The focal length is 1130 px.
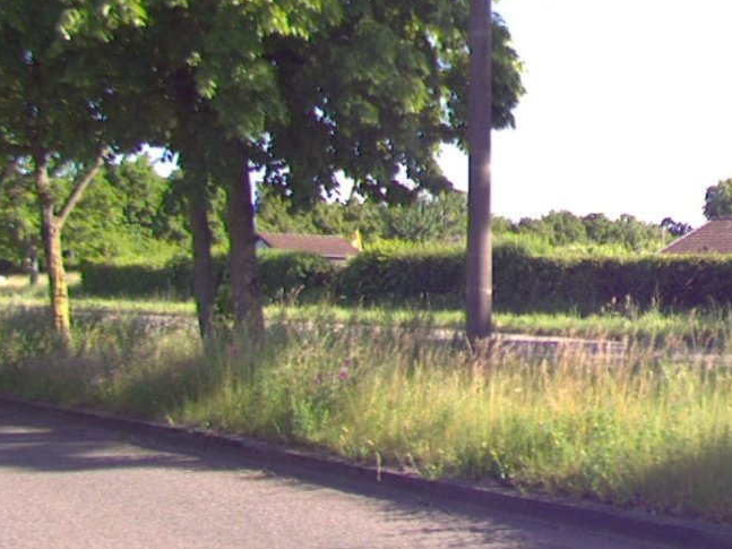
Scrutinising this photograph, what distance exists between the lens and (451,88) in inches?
542

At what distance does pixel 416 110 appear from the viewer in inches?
488

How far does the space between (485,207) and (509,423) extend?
2784mm

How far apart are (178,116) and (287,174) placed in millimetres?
1324

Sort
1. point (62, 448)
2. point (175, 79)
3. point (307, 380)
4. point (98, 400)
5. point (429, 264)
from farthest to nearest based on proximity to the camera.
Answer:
1. point (429, 264)
2. point (175, 79)
3. point (98, 400)
4. point (62, 448)
5. point (307, 380)

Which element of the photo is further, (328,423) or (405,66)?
(405,66)

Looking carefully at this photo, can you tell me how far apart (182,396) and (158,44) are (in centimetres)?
517

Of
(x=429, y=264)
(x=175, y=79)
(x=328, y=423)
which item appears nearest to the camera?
(x=328, y=423)

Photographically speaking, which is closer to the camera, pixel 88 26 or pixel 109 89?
pixel 88 26

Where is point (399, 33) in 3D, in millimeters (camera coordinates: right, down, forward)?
(424, -2716, 13321)

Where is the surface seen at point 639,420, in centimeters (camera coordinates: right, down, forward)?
(183, 97, 746)

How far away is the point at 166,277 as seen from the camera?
202 feet

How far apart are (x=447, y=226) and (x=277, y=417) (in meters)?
42.7

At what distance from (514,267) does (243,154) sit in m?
27.5

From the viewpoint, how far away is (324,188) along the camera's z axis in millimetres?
13643

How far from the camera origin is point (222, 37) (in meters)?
13.7

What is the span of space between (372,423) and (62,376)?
18.4 feet

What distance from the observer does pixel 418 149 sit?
41.0ft

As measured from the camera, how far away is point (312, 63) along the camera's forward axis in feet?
42.9

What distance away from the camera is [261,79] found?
11485mm

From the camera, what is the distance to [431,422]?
8873mm

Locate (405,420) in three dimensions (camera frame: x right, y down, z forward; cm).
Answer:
(33, 113, 915)

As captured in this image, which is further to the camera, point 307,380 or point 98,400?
point 98,400
